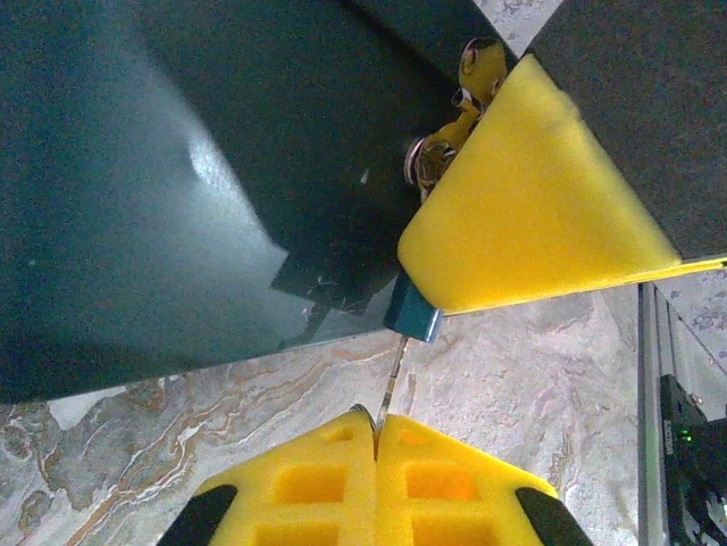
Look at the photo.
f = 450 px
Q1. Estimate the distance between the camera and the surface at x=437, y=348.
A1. 266mm

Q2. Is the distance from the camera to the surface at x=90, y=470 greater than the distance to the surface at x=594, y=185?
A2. yep

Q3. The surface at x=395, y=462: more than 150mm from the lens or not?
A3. nope

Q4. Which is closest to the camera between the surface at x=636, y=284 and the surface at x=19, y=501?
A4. the surface at x=19, y=501

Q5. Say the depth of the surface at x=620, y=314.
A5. 500mm

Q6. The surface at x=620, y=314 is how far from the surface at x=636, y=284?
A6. 129mm

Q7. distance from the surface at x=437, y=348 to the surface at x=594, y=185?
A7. 214mm

